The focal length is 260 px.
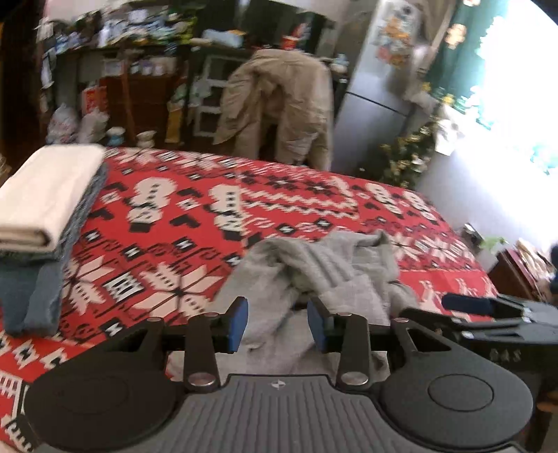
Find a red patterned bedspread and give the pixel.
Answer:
(195, 223)

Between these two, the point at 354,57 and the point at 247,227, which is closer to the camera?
the point at 247,227

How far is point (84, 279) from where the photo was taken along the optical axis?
0.229 m

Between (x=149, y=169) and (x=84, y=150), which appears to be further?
(x=149, y=169)

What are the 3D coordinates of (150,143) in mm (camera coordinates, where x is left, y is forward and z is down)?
(861, 1503, -668)

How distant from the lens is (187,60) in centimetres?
133.9

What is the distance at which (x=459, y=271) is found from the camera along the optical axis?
17.31 inches

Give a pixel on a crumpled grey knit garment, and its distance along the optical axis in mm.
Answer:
[324,268], 262 mm

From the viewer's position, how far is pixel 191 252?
30.8 cm

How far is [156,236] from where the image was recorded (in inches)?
12.24

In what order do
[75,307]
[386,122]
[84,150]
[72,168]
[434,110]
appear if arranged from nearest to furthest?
1. [75,307]
2. [72,168]
3. [84,150]
4. [434,110]
5. [386,122]

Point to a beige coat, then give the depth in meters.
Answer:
(279,108), 1.088 meters

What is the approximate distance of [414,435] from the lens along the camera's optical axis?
0.121 feet

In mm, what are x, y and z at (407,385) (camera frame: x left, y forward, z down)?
(-33, 53, 36)

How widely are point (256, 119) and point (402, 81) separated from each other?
1090 mm

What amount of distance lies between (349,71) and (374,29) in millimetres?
349

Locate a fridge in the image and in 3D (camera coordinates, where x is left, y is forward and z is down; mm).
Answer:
(377,91), at (-648, 1408, -1001)

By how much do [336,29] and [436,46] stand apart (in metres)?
0.887

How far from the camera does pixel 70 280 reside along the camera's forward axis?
0.720ft

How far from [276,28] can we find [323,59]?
486 millimetres

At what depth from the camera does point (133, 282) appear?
0.819 feet
